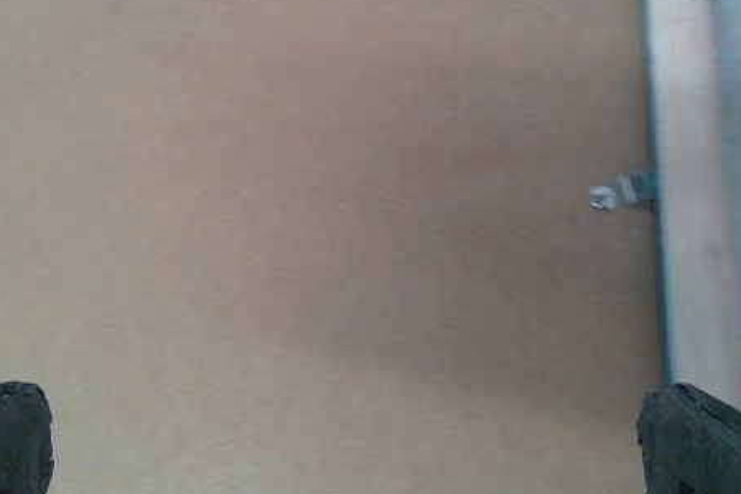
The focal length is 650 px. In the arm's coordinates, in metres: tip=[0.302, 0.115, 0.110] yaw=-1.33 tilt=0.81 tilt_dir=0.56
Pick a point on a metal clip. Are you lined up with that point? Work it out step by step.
Metal clip: at (638, 186)
Spot straight below the gripper: (450, 410)
Gap right in the picture ≈ 0.055 m
Gap up in the picture ≈ 0.060 m
Picture right, in the arm's axes = (cos(yaw), sin(yaw)) = (cos(-1.33), sin(-1.33)) = (0.238, -0.971)
Picture up, in the arm's axes = (-sin(yaw), cos(yaw)) = (0.971, 0.238)
Move = gap right × picture right + gap up × picture up = 0.055 × (0.238, -0.971) + 0.060 × (0.971, 0.238) = (0.071, -0.039) m
Goal = tip + move = (0.302, 0.115) + (0.071, -0.039) = (0.373, 0.076) m
Length of the move = √(0.071² + (-0.039)²) = 0.081 m
Lined up (within 0.02 m)? 0.081 ≥ 0.02, so no
